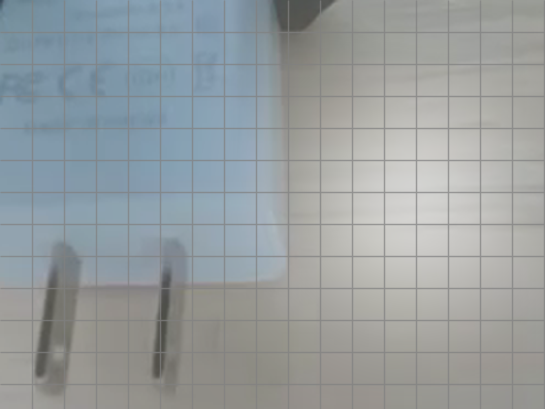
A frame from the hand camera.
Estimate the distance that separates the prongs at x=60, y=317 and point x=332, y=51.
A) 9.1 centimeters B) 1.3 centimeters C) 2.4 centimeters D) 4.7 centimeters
D) 4.7 centimeters
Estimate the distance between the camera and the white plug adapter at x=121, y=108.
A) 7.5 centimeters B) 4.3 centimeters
A) 7.5 centimeters
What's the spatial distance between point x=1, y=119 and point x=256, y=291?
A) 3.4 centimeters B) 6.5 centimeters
A) 3.4 centimeters
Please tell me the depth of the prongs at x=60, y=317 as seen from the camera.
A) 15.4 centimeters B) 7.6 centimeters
B) 7.6 centimeters
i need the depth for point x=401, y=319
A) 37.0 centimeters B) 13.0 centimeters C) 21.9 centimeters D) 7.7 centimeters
D) 7.7 centimeters
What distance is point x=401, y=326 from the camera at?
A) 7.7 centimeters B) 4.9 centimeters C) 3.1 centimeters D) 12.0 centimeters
A) 7.7 centimeters
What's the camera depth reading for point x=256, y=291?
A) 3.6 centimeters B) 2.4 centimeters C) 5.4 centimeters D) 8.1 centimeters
D) 8.1 centimeters
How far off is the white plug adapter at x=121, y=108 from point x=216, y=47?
1.3 centimeters
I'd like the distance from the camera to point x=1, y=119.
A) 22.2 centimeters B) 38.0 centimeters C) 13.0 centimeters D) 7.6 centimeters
D) 7.6 centimeters
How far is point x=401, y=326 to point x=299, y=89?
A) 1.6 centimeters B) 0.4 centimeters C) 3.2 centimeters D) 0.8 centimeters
C) 3.2 centimeters
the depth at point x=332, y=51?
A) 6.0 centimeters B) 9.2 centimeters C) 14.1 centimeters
B) 9.2 centimeters
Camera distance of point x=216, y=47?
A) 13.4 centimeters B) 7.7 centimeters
B) 7.7 centimeters
